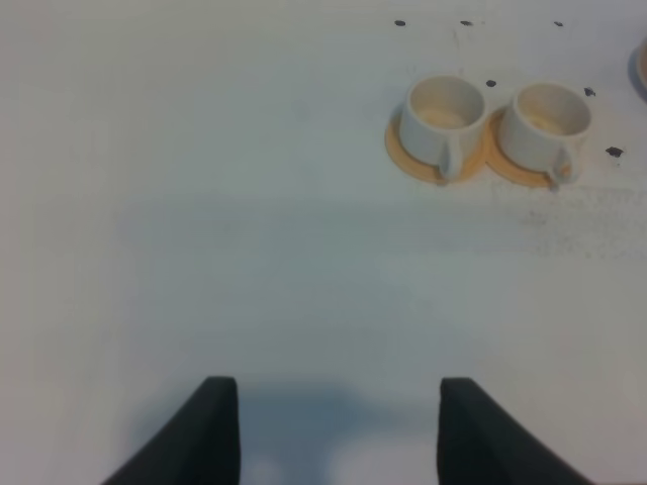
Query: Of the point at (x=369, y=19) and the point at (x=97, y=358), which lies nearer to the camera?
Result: point at (x=97, y=358)
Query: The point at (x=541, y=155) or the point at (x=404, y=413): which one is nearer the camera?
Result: point at (x=404, y=413)
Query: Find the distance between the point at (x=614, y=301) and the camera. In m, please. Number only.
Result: 0.373
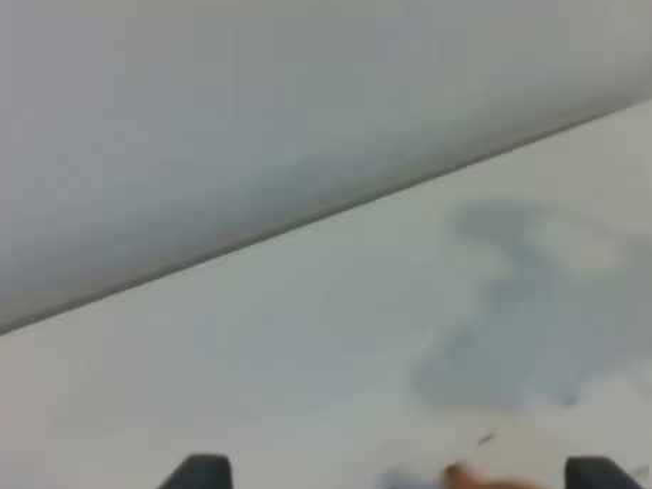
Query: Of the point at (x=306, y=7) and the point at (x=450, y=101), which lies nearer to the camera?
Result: point at (x=306, y=7)
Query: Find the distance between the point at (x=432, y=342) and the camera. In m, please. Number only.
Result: 0.494
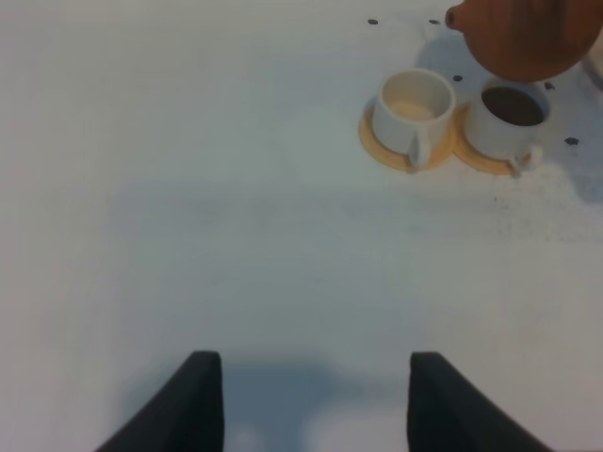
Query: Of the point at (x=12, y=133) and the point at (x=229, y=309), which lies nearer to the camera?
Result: point at (x=229, y=309)
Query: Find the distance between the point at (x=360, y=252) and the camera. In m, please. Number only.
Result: 0.372
